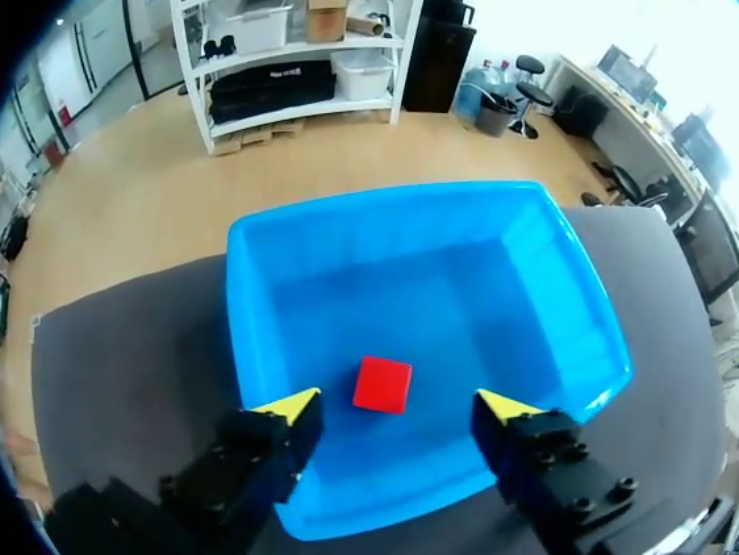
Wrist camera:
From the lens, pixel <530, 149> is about 1.56 m away.
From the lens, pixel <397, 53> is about 1.15 m away.
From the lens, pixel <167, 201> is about 1.15 m away.
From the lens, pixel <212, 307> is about 0.20 m away.
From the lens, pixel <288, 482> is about 0.07 m away.
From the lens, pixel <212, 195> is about 1.17 m away.
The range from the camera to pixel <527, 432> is 0.06 m.
